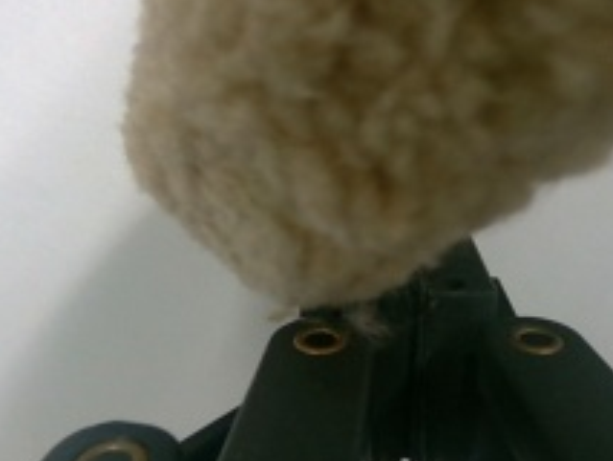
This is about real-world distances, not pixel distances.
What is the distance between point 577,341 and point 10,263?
106mm

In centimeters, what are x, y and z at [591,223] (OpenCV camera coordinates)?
(6.0, -0.2, 12.6)

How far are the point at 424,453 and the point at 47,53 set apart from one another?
0.381 ft

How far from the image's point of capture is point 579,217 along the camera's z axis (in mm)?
127

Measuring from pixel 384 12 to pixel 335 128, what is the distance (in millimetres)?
15

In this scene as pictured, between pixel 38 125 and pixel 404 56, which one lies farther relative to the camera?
pixel 38 125

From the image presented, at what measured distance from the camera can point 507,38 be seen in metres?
0.066

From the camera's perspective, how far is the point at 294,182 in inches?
3.20

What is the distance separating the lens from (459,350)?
0.083 meters

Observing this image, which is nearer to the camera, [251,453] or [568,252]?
[251,453]

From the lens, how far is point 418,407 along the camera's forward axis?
8.6 centimetres

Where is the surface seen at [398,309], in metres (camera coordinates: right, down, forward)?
(0.013, 0.011, 0.086)

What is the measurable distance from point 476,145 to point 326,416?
0.117 feet

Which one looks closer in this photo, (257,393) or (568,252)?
(257,393)

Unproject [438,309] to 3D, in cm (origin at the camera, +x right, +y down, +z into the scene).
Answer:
(1.8, 1.1, 8.3)

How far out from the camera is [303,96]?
3.00 inches

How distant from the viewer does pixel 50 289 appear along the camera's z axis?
0.409ft

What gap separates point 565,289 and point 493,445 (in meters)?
0.056

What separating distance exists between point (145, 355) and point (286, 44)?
0.071m

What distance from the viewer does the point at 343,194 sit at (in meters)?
0.080

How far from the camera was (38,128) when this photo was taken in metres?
0.137
